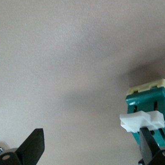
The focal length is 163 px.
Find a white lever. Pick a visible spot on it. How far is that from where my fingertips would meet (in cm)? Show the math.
Where the fingertips would meet: at (91, 130), depth ≈ 16.4 cm
White lever: at (141, 121), depth ≈ 14.6 cm
Forward = object depth - fingertip depth = 14.6 - 16.4 = -1.8 cm
Right of the fingertips ≈ 4.6 cm
Down from the fingertips ≈ -1.5 cm
Distance = √(forward² + right² + down²) = √((-1.8)² + 4.6² + (-1.5)²) = 5.2 cm
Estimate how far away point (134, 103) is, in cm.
17.3
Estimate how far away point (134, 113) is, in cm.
14.9
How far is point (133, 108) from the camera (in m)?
0.17
